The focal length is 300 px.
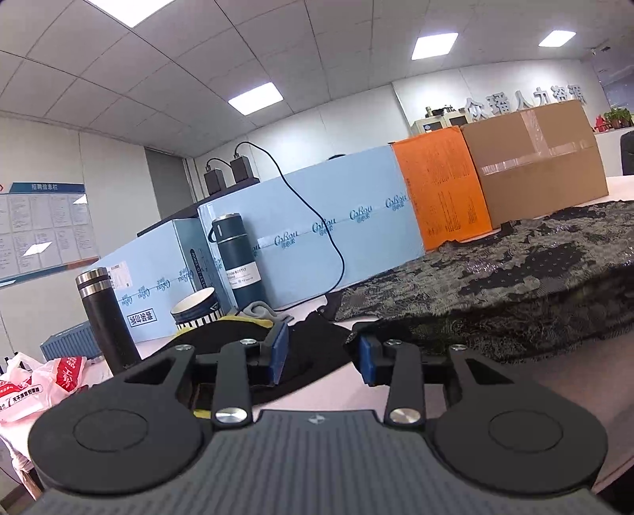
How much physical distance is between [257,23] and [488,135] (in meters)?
2.24

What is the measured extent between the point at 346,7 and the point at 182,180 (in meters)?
3.36

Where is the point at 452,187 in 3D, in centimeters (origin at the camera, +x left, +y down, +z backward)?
(-33.2, -17.8, -66.0)

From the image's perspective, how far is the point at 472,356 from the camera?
0.277 feet

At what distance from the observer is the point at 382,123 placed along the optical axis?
3961 mm

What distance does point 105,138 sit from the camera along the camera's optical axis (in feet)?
8.30

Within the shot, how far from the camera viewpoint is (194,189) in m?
4.37

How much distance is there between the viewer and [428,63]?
10.968 ft

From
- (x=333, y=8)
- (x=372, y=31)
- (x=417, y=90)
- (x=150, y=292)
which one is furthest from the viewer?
(x=417, y=90)

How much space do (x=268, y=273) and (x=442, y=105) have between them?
437.1cm

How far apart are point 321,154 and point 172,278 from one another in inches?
150.56

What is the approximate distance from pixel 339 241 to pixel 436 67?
4.35 metres

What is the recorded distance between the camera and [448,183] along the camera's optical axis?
66.1 centimetres

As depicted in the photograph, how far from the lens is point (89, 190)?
225.2 cm

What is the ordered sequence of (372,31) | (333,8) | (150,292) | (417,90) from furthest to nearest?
(417,90) → (372,31) → (333,8) → (150,292)

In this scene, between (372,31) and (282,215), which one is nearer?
(282,215)

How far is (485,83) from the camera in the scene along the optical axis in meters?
3.55

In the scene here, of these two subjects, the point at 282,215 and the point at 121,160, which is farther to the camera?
the point at 121,160

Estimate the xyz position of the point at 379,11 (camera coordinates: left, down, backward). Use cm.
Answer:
(-57.1, -230.9, -198.8)

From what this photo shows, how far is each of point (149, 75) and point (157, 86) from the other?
0.21 metres

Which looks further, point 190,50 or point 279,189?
point 190,50

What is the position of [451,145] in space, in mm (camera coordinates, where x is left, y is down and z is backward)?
(-330, -280, -640)

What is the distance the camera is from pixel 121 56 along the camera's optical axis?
1.51 meters
